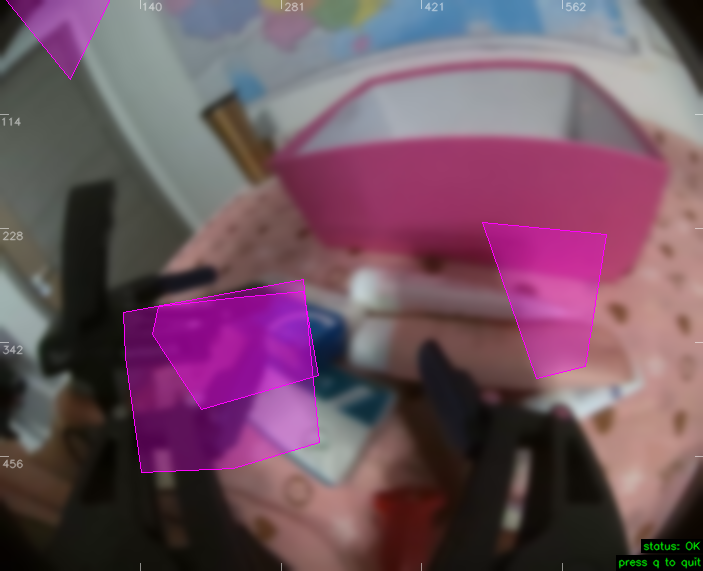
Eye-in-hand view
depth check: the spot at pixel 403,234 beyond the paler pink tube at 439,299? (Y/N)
Y
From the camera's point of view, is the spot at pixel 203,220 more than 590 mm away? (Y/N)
Y
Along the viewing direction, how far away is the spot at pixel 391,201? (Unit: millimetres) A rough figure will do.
roughly 179 mm
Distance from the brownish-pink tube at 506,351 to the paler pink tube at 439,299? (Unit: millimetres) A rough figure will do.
roughly 50 mm
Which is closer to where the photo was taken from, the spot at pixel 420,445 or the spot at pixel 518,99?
the spot at pixel 420,445
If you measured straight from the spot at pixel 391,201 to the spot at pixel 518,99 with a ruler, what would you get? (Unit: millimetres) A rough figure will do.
roughly 256 mm
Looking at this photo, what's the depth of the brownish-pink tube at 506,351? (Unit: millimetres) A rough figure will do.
roughly 111 mm
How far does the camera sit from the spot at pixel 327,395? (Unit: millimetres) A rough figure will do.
roughly 149 mm
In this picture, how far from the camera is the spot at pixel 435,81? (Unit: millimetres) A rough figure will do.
roughly 268 mm
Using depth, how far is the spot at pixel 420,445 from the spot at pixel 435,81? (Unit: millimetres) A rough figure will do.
roughly 383 mm
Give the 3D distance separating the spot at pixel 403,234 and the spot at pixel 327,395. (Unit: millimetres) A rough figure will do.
roughly 127 mm
